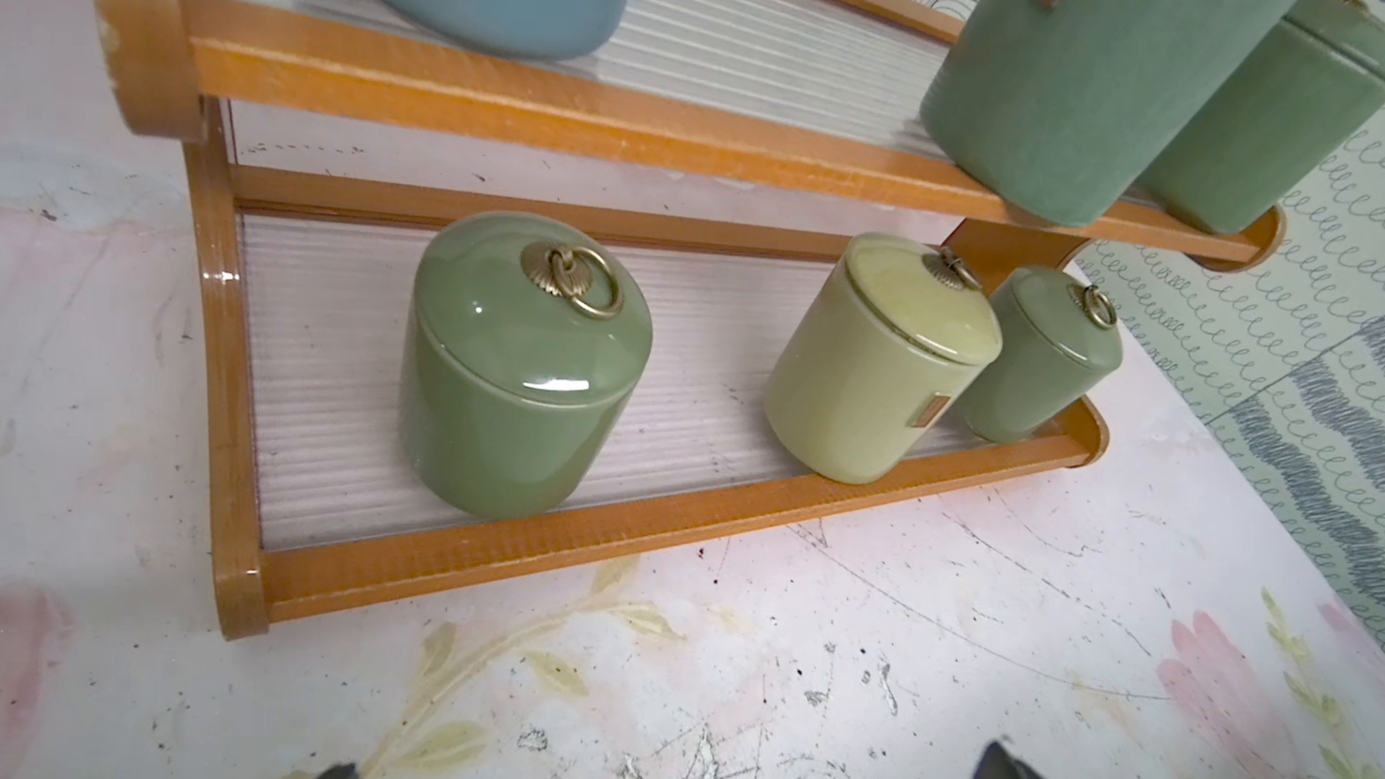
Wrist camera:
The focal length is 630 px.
<question>If the true camera distance of the bottom green canister seen at 1059,320 were mistakenly recorded as the distance of the sage green canister seen at 528,331, would the recorded value for the sage green canister seen at 528,331 be too low or too high?</question>
<answer>too high</answer>
<question>Seen from the camera, does reaching the sage green canister seen at 528,331 from its right put the hand between the bottom green canister seen at 1059,320 and the sage green canister seen at 528,331?</question>
<answer>yes</answer>
<question>Would the sage green canister seen at 528,331 need a longer hook than the bottom green canister seen at 1059,320 to pull it in to the camera?</question>
<answer>no</answer>
<question>If the arm was aimed at the bottom green canister seen at 1059,320 but stopped at the sage green canister seen at 528,331, on which side of its target did it miss, left or right?</question>
<answer>left</answer>
